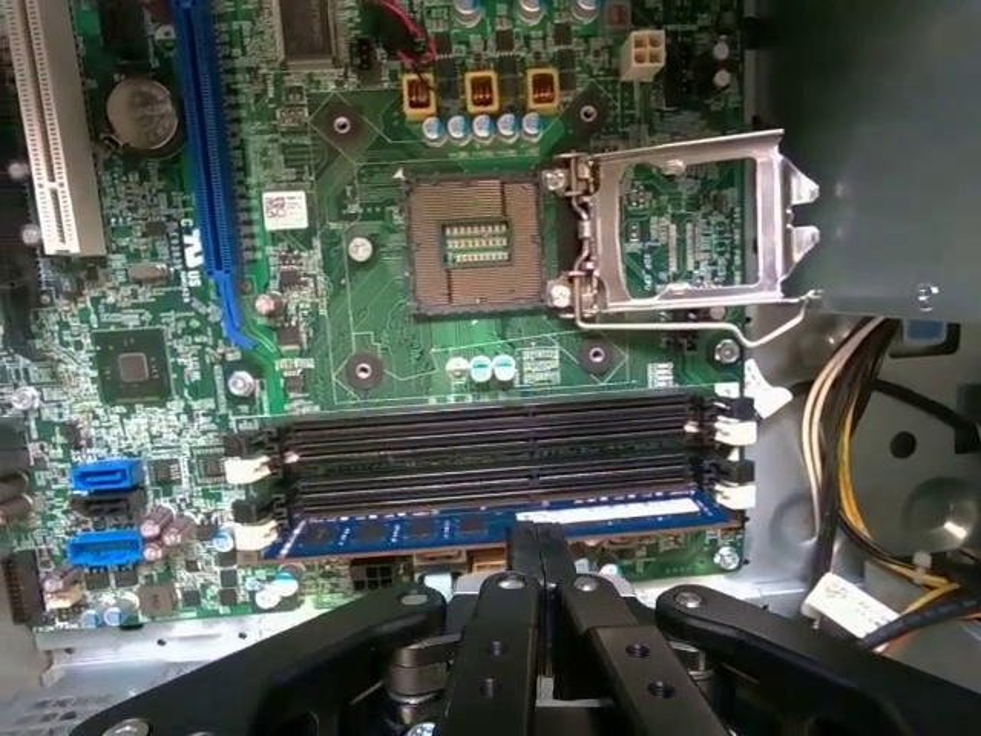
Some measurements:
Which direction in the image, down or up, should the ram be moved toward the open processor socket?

Up.

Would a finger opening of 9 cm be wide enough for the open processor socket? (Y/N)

Y.

